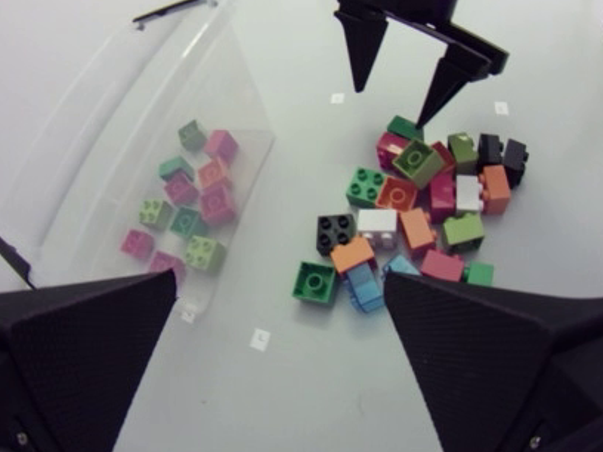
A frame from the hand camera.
how far away is the spot at (501, 436) from the camera in this shot
I need it in cm.
4.7 cm.
The spot at (123, 155) — depth? I need it in cm.
17.7 cm.
How far is the spot at (401, 130) from me, looking through this camera? I need it in cm.
29.6 cm.
Distance from the spot at (430, 432) to the spot at (123, 155)? I need it in cm.
29.3 cm.
Give me the range from the camera to the spot at (209, 127). I need it in cm.
26.4 cm.
Depth of the spot at (441, 341) from the viewer? I need it in cm.
7.5 cm.
Depth to the spot at (280, 285), please. I need it in cm.
30.6 cm.
How much distance separates the camera from the spot at (430, 432)? I need it in cm.
21.2 cm.
